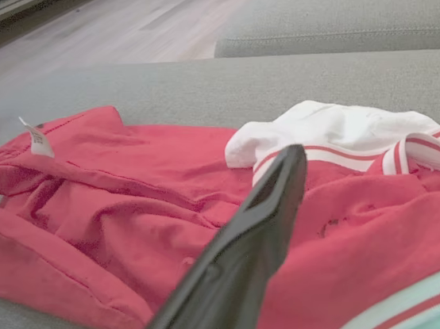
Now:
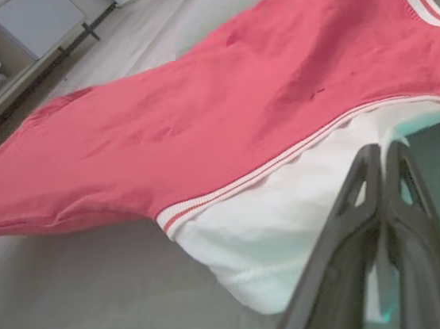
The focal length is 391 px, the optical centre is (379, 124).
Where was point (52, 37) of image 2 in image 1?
out of view
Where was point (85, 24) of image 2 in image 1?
out of view
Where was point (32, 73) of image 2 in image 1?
out of view
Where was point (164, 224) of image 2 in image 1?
hidden
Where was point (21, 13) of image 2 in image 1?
out of view
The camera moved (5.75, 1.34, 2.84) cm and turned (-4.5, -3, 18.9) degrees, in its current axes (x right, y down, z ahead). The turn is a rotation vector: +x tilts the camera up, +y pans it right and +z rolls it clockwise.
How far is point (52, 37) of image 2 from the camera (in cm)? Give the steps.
Match in image 1: out of view, so can't triangulate
Depth ≈ 231.0 cm
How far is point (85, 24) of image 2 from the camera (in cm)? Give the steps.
Match in image 1: out of view, so can't triangulate
Depth ≈ 258.5 cm
